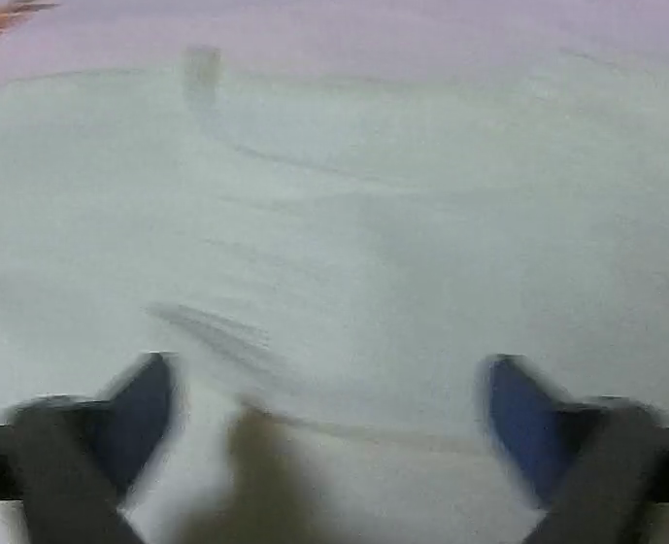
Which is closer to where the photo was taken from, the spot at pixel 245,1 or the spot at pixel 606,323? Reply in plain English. Out of the spot at pixel 245,1 and the spot at pixel 606,323, closest to the camera is the spot at pixel 606,323.
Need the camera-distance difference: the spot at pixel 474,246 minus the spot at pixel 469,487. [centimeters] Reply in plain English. Measured from the camera, the spot at pixel 474,246 sits behind the spot at pixel 469,487 by 5.0 centimetres.
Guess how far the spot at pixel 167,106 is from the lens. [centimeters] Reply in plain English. The distance between the camera and the spot at pixel 167,106 comes out to 27.6 centimetres.
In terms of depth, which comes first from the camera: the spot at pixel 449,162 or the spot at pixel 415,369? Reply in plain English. Of the two, the spot at pixel 449,162 and the spot at pixel 415,369, the one nearest the camera is the spot at pixel 415,369.
